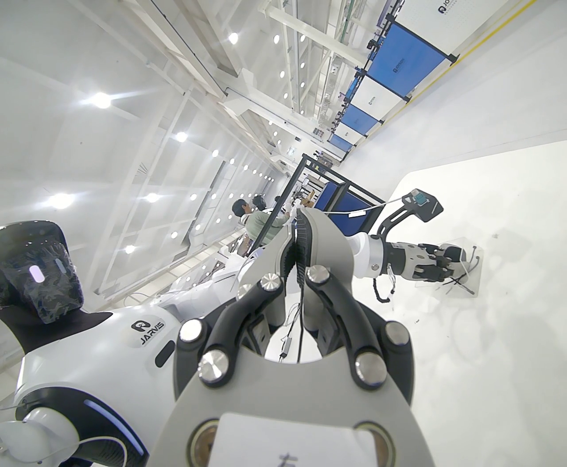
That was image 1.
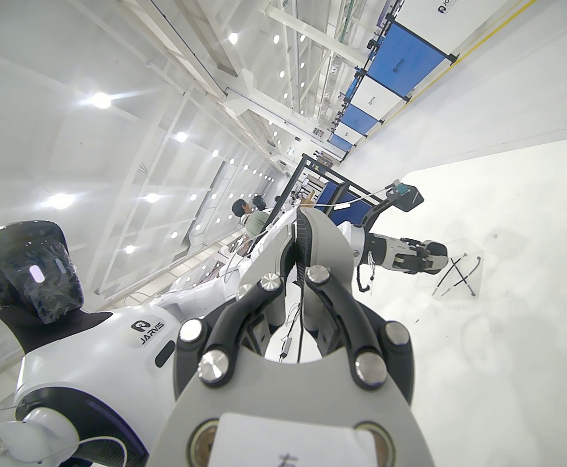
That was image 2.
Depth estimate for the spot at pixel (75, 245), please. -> 3.14 m
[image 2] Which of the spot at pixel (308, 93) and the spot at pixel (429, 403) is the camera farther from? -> the spot at pixel (308, 93)
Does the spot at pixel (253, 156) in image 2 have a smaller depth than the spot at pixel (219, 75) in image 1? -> no
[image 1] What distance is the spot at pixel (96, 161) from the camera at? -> 2.85 m
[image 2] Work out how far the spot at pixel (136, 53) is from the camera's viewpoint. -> 2.55 m
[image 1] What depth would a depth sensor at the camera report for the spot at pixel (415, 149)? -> 2.71 m
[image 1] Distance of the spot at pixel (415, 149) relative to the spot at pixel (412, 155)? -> 0.10 m
